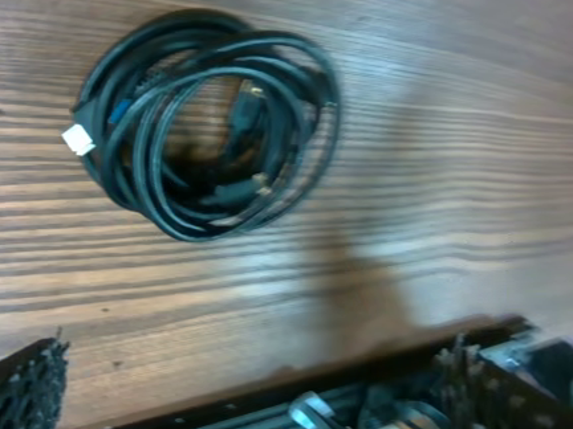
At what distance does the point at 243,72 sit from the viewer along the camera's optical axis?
0.180 m

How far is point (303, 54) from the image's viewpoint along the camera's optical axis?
232 mm

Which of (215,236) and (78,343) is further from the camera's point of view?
(78,343)

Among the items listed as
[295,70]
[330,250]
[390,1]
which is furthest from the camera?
[330,250]

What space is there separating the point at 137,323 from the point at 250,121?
14.2 cm

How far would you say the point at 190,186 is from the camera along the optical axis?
210mm

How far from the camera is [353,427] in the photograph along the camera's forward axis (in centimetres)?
38.1

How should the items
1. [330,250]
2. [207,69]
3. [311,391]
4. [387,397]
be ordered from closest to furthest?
[207,69] → [330,250] → [311,391] → [387,397]

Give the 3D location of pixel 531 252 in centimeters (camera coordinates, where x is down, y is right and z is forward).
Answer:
(3.8, 24.4, 44.2)

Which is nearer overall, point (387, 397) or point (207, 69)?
point (207, 69)

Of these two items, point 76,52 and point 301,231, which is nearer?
point 76,52

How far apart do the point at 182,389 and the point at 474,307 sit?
29.7 cm

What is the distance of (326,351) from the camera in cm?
36.3

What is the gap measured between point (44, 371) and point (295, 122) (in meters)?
0.166

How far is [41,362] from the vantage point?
8.3 centimetres

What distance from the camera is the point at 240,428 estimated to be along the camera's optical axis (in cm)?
32.9

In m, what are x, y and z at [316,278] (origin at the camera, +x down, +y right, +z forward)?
(0.047, 0.021, 0.317)

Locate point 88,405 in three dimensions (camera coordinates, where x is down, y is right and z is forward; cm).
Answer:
(12.5, -12.9, 27.2)

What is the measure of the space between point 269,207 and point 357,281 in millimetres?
140

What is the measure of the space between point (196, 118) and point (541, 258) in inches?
15.85

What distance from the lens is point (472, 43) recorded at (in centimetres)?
28.7

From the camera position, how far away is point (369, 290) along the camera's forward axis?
0.351 metres

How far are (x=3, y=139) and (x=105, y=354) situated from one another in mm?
143
